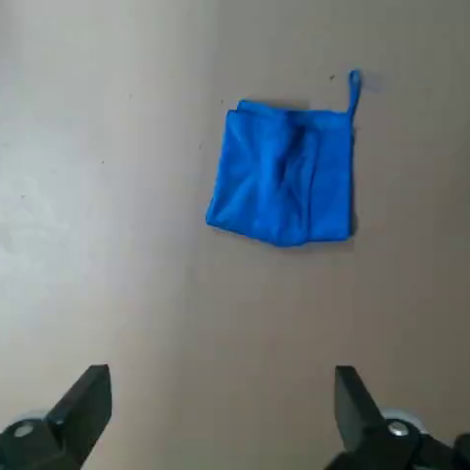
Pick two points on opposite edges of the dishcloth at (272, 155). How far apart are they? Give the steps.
Actual size ≈ 15.0 cm
Edge pixels: (220, 152), (353, 160)
Size in the image = √((353 − 220)² + (160 − 152)²) = 133 px
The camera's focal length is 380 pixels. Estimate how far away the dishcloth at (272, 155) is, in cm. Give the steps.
Distance from the camera = focal length × actual size / size in the image = 380 × 15.0 / 133 = 42.9 cm
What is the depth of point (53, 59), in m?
0.41
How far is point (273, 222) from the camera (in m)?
0.43
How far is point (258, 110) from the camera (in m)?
0.40
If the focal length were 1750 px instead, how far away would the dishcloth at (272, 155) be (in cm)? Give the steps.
Distance from the camera = focal length × actual size / size in the image = 1750 × 15.0 / 133 = 197.4 cm
